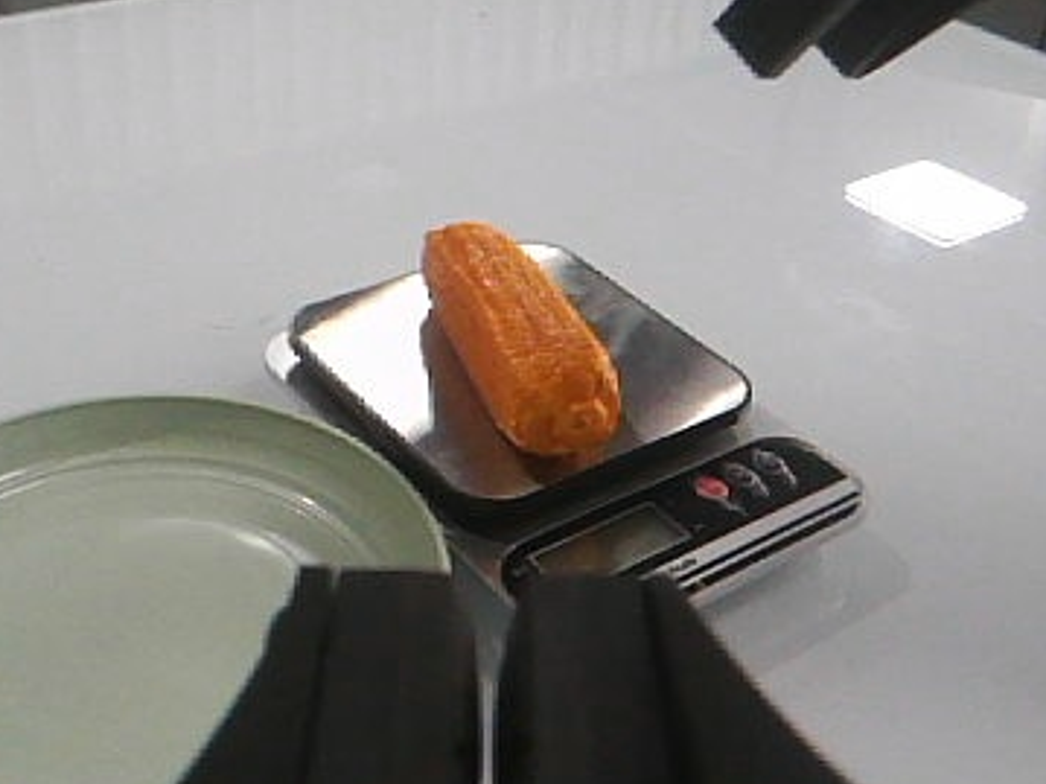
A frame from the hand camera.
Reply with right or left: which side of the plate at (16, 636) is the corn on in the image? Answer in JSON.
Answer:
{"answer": "right"}
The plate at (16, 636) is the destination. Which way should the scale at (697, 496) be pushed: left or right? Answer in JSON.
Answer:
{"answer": "left"}
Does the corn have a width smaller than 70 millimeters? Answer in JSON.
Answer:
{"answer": true}
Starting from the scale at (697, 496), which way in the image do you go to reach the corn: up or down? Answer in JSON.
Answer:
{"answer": "up"}
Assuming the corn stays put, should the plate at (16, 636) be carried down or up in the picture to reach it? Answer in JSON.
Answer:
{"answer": "up"}
